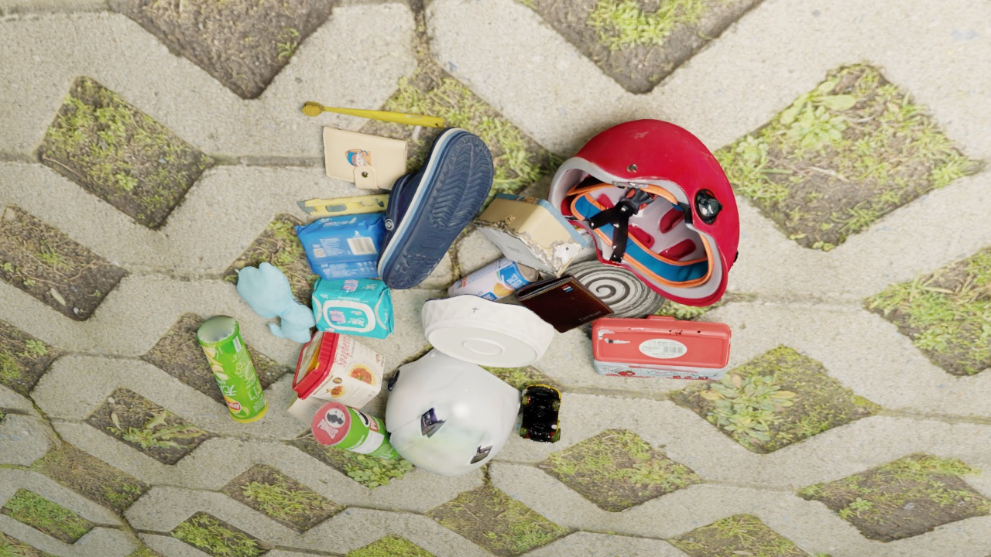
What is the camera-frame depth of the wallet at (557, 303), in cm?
101.8
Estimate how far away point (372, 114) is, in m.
0.92
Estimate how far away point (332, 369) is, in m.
1.15
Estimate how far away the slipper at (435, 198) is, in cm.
96.5
